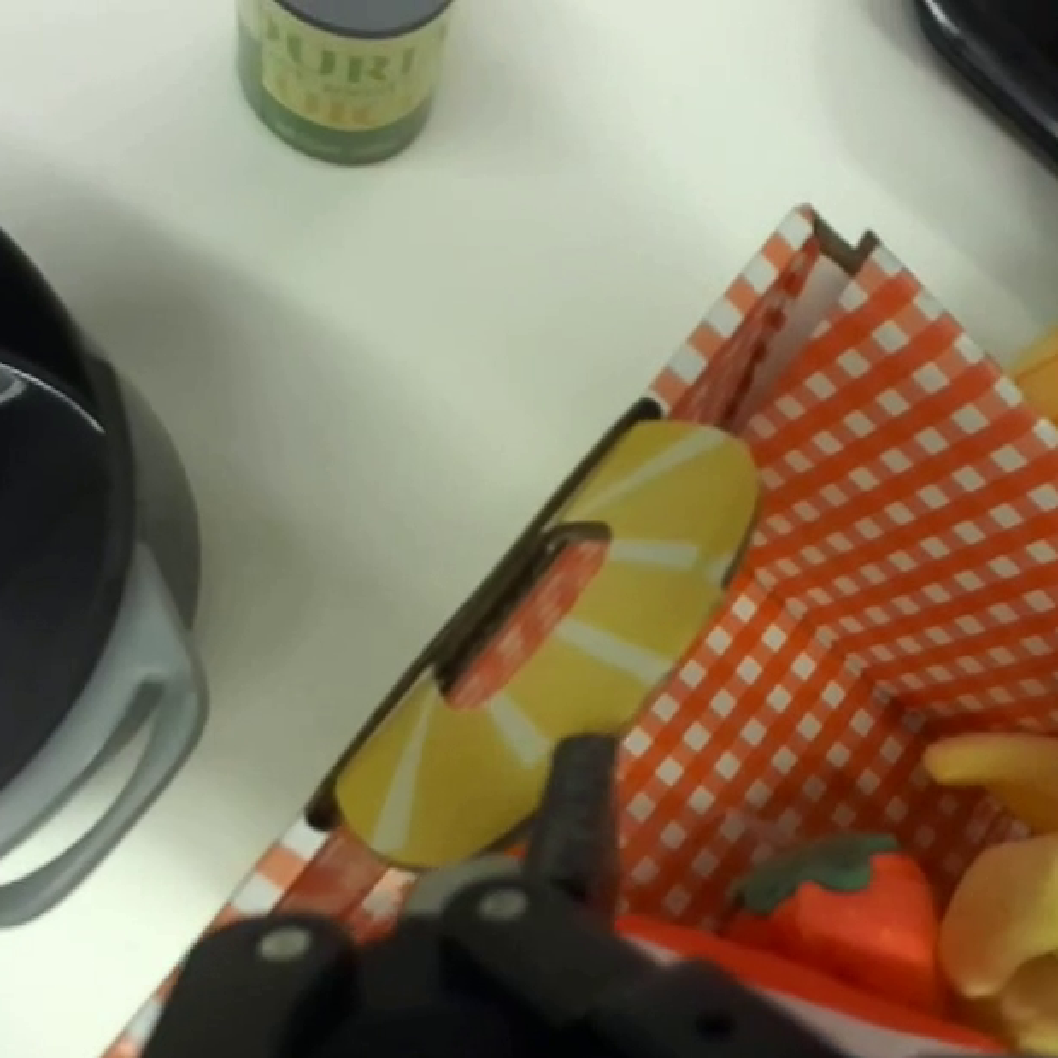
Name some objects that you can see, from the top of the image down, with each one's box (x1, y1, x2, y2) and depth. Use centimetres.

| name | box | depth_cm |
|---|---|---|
| green spice jar | [238, 0, 451, 164] | 24.3 |
| strawberry plush toy | [725, 834, 947, 1014] | 25.3 |

